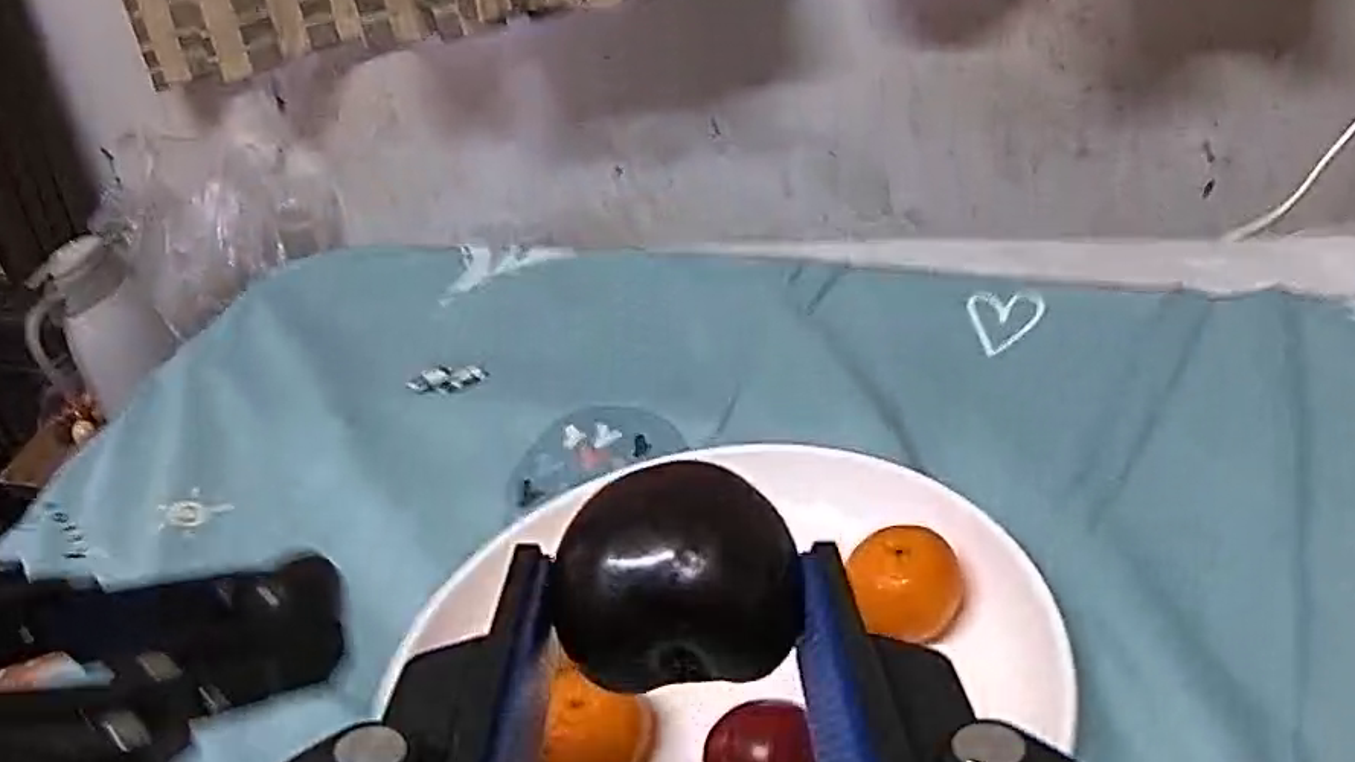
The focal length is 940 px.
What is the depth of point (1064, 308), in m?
0.48
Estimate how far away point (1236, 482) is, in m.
0.35
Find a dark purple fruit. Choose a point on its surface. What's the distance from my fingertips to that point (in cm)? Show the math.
Where the fingertips would meet: pixel (691, 594), depth ≈ 12.9 cm
Dark purple fruit: pixel (674, 575), depth ≈ 11.3 cm
Forward = object depth − fingertip depth = 11.3 − 12.9 = -1.6 cm
Right of the fingertips ≈ -0.2 cm
Down from the fingertips ≈ -0.7 cm
Distance = √(forward² + right² + down²) = √((-1.6)² + (-0.2)² + (-0.7)²) = 1.8 cm
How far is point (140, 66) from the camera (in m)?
1.30
